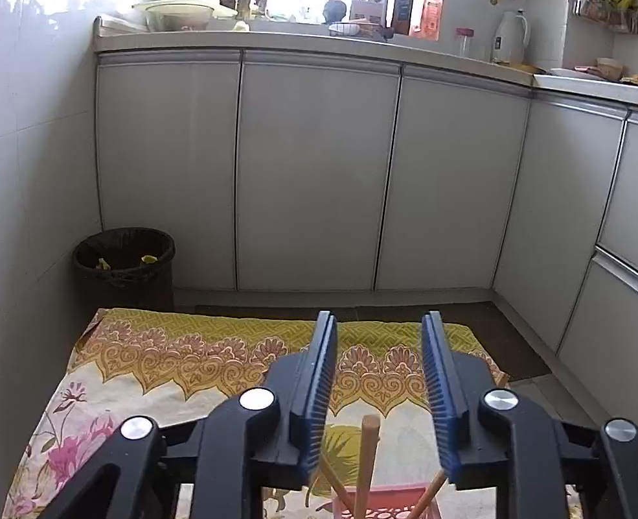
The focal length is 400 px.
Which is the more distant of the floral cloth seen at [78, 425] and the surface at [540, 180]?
the surface at [540, 180]
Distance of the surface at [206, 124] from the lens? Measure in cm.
93.1 cm
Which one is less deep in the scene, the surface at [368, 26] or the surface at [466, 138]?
the surface at [466, 138]
